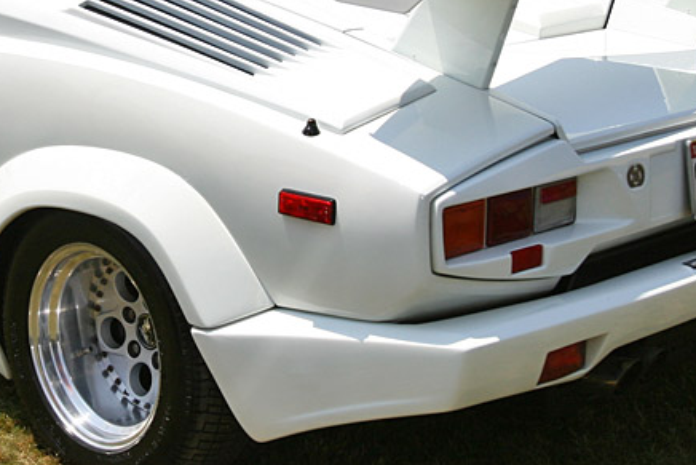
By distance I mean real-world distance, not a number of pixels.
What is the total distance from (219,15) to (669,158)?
94 centimetres

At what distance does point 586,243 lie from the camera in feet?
7.94

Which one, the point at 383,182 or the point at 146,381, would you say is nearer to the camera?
the point at 383,182

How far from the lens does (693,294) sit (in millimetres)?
2549

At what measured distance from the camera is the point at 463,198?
87.4 inches

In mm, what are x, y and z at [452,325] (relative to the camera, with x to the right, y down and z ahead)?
(182, 162, 2308)

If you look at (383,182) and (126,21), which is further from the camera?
(126,21)

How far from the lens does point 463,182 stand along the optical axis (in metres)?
2.23

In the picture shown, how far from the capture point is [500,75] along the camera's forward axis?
257 centimetres

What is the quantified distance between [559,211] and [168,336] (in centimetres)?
78

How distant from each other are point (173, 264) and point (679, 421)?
1417mm

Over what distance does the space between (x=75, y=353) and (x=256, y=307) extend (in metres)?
0.63

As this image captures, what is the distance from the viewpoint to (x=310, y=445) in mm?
2946

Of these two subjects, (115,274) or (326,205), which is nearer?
(326,205)

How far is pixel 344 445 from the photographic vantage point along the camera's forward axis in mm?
2956

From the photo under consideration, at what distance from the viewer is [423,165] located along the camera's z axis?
223 centimetres

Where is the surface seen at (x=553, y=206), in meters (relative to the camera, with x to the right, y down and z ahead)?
(0.37, -0.05, 2.39)

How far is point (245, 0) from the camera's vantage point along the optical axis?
8.78 ft

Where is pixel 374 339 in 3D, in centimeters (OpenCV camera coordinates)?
(4, 19, 228)

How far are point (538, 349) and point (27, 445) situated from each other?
1264 millimetres

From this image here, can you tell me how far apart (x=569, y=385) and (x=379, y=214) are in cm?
64
